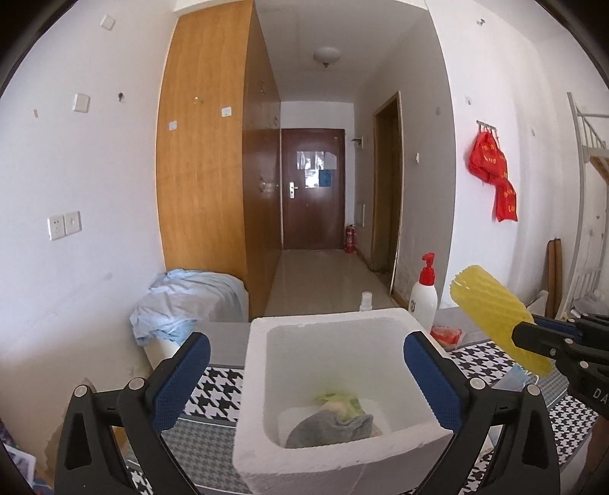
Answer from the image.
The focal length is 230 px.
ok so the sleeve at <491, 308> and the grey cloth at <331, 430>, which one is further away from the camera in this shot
the grey cloth

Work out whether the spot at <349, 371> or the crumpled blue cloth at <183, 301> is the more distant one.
the crumpled blue cloth at <183, 301>

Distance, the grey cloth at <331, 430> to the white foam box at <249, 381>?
about 114 mm

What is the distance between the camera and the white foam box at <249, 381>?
about 159 mm

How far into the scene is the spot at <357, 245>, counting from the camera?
about 3617 mm

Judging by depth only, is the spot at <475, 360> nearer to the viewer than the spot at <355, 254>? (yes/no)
yes

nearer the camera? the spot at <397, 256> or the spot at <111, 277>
the spot at <111, 277>

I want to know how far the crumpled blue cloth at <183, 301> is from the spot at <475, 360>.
about 1220 mm

